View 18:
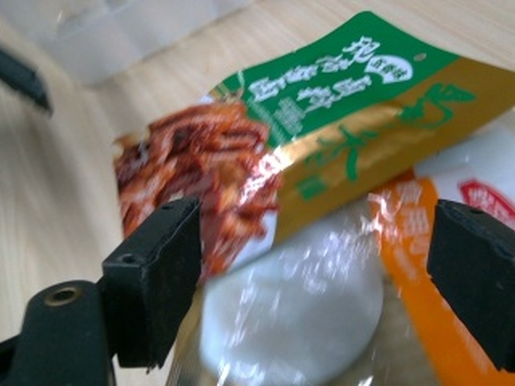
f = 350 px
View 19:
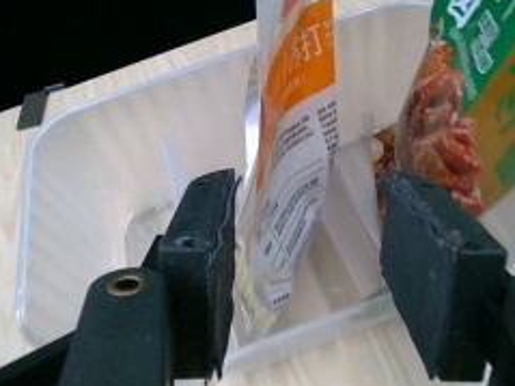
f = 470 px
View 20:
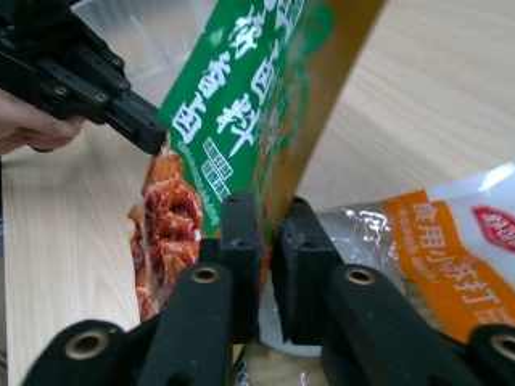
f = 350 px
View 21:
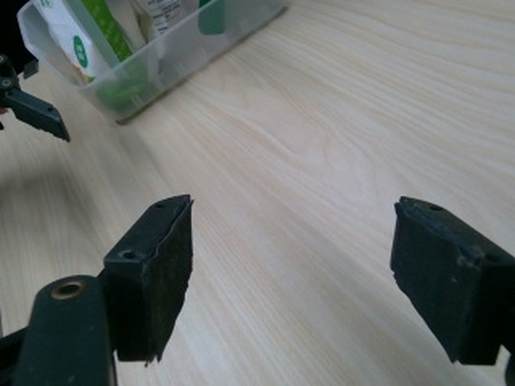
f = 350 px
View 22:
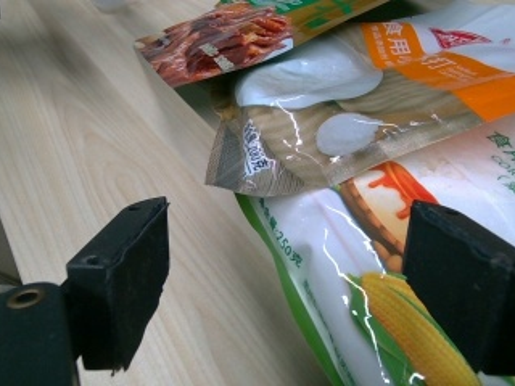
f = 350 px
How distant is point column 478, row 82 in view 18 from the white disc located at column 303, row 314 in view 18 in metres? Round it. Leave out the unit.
0.16
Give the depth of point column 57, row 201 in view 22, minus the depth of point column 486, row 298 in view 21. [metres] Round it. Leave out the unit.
0.14
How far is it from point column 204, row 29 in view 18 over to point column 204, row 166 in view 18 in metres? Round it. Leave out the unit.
0.17
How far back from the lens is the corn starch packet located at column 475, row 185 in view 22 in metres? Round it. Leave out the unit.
0.14
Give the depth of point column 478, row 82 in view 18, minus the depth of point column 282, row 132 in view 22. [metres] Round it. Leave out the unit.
0.03
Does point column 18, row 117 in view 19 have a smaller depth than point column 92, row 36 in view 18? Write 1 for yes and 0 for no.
0
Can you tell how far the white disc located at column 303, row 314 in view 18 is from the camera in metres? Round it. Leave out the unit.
0.14
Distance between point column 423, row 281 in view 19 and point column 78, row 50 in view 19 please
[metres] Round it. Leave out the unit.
0.92
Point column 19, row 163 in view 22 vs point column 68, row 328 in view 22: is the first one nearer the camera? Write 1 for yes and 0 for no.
0
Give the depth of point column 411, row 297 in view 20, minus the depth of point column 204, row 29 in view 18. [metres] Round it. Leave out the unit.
-0.15
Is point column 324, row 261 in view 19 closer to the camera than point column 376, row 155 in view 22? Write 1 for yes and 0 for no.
0
